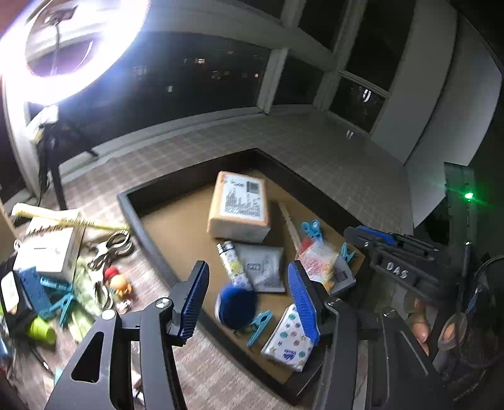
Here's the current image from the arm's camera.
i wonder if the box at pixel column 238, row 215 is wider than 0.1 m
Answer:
no
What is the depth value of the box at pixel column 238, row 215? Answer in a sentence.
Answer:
In this image, the depth of the box at pixel column 238, row 215 is roughly 26.7 cm.
